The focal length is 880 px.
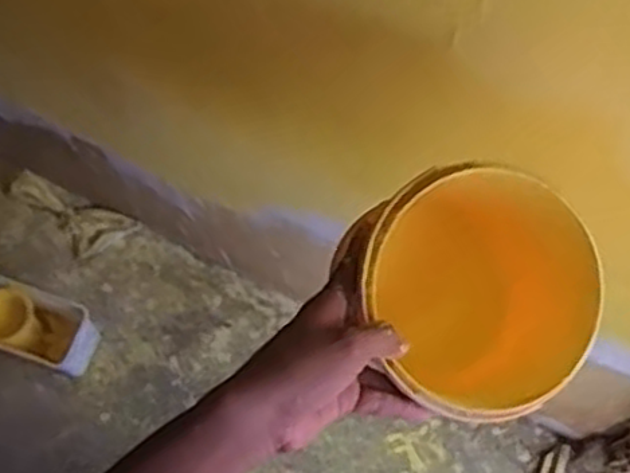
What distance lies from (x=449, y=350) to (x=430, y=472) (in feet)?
2.74

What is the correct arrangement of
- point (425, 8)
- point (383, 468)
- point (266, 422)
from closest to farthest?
1. point (266, 422)
2. point (425, 8)
3. point (383, 468)

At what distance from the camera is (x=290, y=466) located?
1487 millimetres

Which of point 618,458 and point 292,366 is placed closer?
point 292,366

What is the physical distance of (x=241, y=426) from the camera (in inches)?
19.23

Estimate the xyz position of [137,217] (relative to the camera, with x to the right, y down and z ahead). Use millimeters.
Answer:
(-322, -35, 1606)

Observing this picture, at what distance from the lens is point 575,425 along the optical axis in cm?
140.5

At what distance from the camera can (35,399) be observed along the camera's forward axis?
1586 millimetres

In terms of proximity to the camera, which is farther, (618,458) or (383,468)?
(383,468)

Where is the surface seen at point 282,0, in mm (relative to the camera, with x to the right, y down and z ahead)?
(-28, -208, 775)

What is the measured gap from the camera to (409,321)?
0.72m

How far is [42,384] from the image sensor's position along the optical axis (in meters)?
1.59

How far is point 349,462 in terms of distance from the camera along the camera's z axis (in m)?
1.49

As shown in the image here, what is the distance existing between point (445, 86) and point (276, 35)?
16.6 cm

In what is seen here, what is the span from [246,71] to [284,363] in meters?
0.46

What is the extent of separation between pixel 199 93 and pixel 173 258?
27.03 inches

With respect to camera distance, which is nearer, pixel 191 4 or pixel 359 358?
pixel 359 358

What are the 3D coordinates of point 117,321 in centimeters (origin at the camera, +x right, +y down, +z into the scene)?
(-35.9, 15.5, 161.1)

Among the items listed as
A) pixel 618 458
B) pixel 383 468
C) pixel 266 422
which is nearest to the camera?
pixel 266 422

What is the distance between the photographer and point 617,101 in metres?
0.67

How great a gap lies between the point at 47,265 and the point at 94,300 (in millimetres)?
113

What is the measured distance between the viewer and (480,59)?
69.7cm

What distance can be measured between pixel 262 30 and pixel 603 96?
0.32 metres
